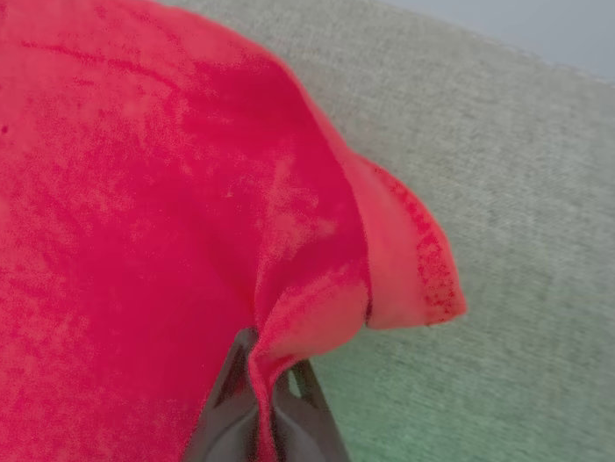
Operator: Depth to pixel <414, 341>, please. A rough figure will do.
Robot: The depth is 0.10 m.
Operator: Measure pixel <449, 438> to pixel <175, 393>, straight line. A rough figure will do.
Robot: That's roughly 0.07 m.
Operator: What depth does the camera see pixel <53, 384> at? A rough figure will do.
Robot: 0.10 m.
